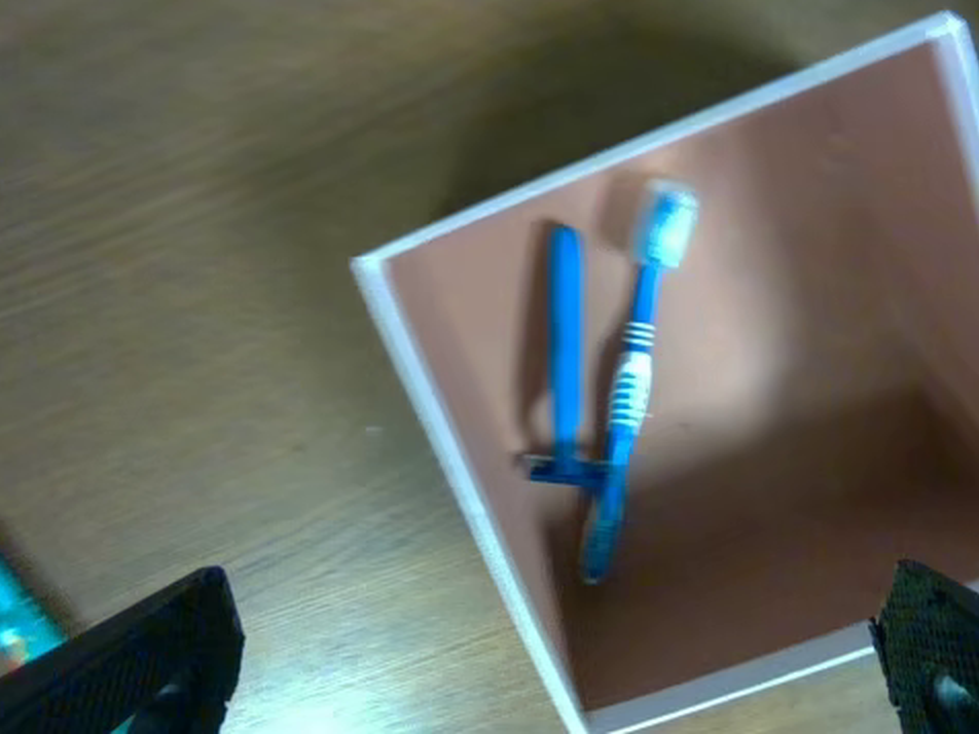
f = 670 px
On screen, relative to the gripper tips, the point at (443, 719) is lower.
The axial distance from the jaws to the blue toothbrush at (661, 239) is 8in.
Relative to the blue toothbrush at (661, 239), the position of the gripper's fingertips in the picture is lower.
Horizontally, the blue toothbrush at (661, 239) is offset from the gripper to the right.
